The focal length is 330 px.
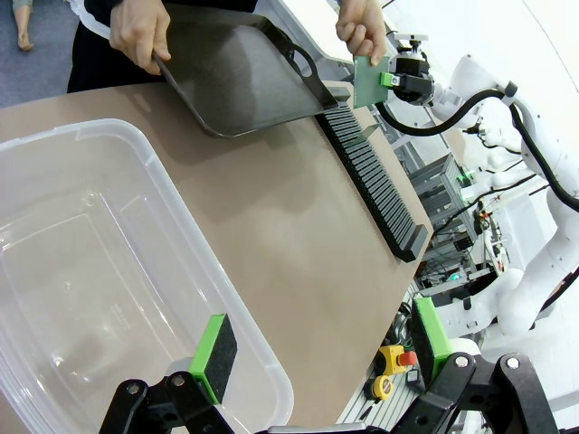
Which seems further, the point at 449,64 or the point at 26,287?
the point at 449,64

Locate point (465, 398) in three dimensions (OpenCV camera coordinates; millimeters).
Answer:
(58, 58, 85)

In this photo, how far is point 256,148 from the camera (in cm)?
56.0

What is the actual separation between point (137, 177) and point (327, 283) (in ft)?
1.226

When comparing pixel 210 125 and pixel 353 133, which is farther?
pixel 353 133

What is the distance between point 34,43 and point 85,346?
1.643m

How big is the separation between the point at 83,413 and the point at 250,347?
0.593 ft

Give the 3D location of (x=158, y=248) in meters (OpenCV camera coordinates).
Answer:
(-0.135, 0.027, 0.320)

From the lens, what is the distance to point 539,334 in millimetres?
2000

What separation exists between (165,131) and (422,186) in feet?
7.593

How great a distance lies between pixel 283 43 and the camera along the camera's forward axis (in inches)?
25.16

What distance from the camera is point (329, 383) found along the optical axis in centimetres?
47.2

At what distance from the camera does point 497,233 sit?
238.9 centimetres

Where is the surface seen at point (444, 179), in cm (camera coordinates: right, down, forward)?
(111.6, -30.5, 216.7)

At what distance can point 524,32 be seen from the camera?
6.875 feet

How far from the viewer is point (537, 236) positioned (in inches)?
92.99

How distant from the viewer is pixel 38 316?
0.767ft

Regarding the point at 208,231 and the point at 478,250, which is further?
the point at 478,250

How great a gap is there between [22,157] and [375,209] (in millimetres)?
716

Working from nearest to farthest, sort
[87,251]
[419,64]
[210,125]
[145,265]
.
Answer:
[87,251]
[145,265]
[210,125]
[419,64]

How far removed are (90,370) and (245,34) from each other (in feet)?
2.039

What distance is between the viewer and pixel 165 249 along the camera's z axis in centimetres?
31.4

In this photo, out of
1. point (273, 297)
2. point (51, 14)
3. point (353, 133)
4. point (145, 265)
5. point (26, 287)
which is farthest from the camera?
point (51, 14)
